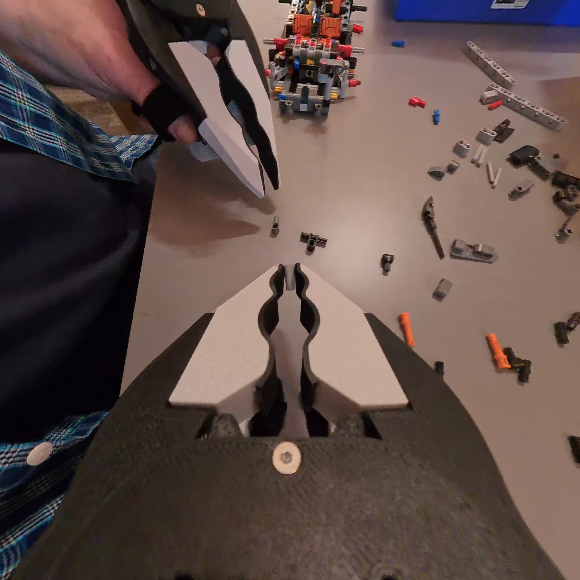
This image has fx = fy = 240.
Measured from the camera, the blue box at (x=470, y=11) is 312 mm away.
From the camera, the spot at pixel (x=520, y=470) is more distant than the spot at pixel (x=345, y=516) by 114 mm.
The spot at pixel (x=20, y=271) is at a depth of 148 mm.
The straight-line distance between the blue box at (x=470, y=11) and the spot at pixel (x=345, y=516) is 529 mm.
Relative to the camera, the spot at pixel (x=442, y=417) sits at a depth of 61 mm.
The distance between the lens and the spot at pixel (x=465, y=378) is 176 mm.
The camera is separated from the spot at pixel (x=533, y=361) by 179 mm.
